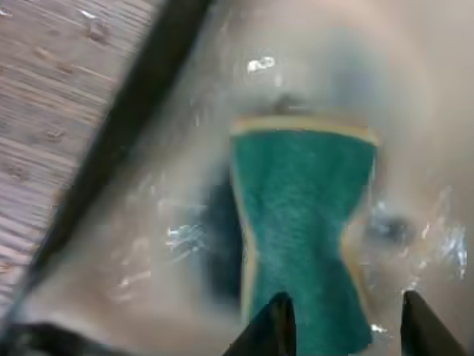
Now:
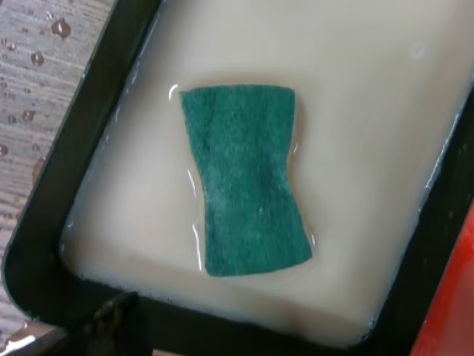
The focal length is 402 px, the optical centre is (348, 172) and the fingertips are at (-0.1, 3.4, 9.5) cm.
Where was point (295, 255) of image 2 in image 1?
[351, 342]
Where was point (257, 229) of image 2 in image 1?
[307, 311]
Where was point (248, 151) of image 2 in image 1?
[306, 217]
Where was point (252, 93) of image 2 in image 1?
[320, 145]
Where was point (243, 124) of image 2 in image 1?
[304, 182]
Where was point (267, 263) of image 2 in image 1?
[316, 350]
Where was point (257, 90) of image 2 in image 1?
[327, 142]
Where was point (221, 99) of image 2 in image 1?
[281, 149]
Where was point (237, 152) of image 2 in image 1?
[292, 218]
